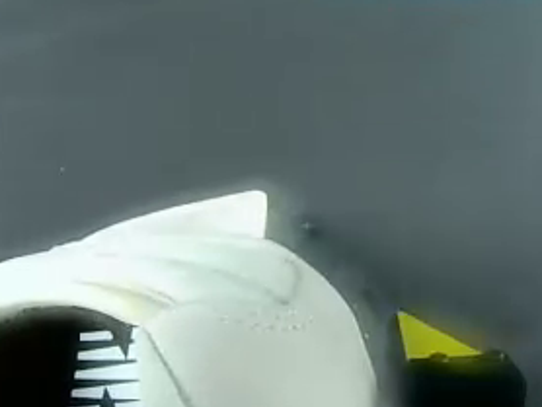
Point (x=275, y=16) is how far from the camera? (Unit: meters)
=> Approximately 0.245 m.
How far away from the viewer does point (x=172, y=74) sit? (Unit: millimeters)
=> Approximately 231 mm.
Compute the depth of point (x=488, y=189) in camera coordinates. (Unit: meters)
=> Approximately 0.226 m.
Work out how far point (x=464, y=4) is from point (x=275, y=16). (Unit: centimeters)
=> Approximately 14.7 cm.
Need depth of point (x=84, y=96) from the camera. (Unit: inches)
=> Approximately 8.8 in.
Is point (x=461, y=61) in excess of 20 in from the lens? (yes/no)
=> No.
